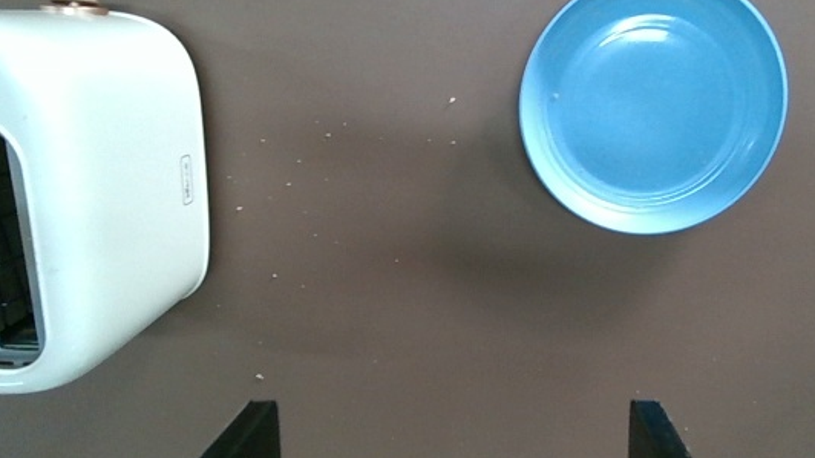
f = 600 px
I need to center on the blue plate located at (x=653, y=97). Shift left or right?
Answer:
right
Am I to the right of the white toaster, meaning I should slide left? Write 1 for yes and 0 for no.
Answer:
1
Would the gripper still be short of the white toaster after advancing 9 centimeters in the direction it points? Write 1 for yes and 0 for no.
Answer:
1
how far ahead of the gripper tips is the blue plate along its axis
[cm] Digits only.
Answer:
30.2
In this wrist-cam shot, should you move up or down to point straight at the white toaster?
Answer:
up
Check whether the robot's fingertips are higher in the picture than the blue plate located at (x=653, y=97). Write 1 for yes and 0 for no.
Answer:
0
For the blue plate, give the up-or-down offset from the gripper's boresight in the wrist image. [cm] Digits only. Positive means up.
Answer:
10.7
